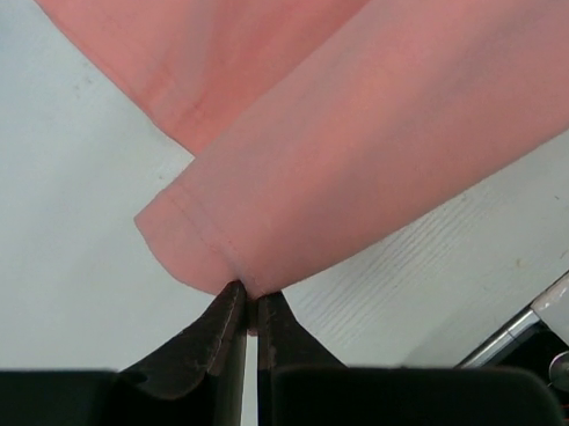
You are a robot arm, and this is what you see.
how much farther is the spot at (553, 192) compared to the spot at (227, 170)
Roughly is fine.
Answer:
With the spot at (227, 170) set to zero depth, the spot at (553, 192) sits at 88 mm.
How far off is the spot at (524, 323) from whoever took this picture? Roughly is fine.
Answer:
The spot at (524, 323) is at a depth of 305 mm.
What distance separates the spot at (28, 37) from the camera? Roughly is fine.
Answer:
The z-distance from the camera to the spot at (28, 37) is 309 mm.
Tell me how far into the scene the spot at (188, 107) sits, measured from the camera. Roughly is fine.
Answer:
The estimated depth of the spot at (188, 107) from the camera is 300 mm.
